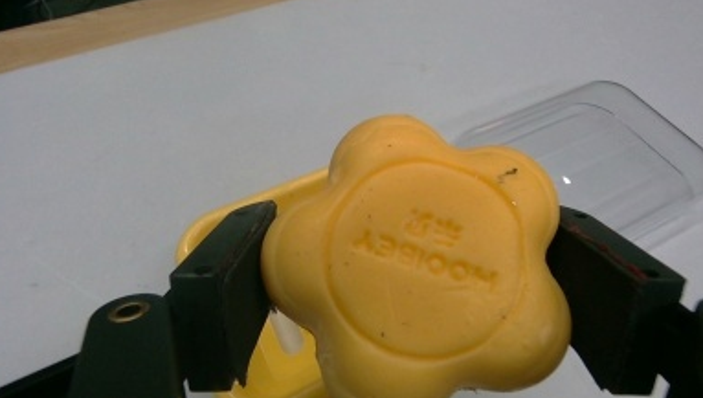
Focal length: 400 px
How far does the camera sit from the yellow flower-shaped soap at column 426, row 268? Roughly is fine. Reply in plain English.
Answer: The yellow flower-shaped soap at column 426, row 268 lies at roughly 6 centimeters from the camera.
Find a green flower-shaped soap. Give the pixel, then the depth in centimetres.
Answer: I don't see any green flower-shaped soap in this image.
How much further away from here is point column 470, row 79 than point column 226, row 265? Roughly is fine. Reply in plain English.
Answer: Along the optical axis, point column 470, row 79 lies beyond point column 226, row 265 by 21 centimeters.
